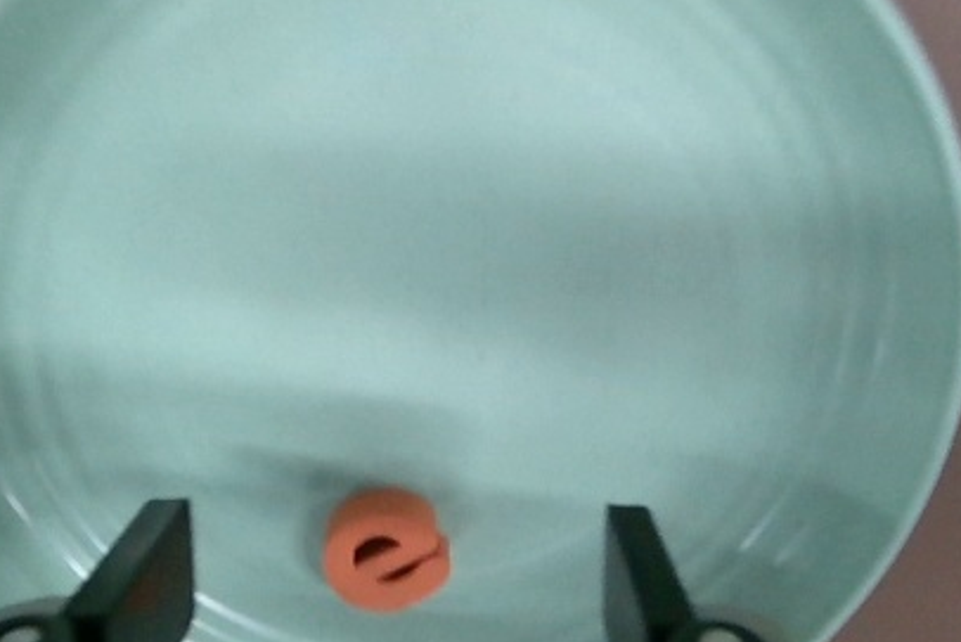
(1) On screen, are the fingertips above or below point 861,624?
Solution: Above.
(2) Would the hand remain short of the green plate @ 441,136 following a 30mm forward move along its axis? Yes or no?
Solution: No.
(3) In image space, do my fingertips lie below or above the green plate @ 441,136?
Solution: Below.
